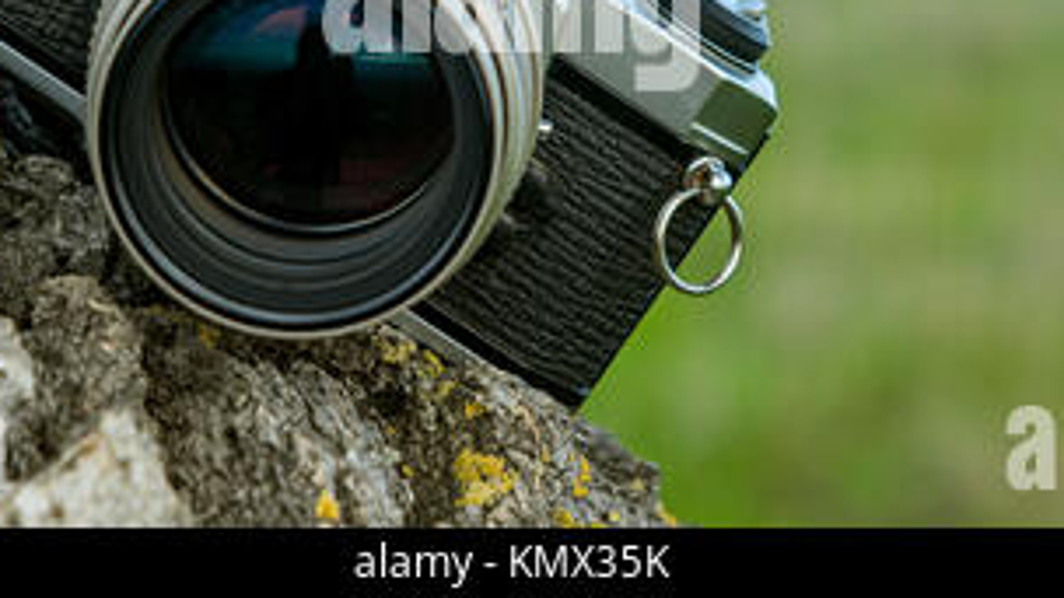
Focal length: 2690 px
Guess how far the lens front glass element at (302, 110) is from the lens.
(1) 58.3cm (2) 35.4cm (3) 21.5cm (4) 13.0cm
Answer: 2
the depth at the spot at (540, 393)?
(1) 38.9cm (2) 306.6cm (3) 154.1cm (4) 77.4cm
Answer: 1
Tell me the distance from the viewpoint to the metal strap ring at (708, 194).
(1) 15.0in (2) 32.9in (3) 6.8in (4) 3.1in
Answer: 1
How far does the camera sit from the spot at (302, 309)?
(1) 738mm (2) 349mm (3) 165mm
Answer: 2
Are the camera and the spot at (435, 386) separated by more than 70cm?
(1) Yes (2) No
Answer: 2
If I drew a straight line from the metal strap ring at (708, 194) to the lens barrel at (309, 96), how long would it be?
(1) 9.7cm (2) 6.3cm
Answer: 2
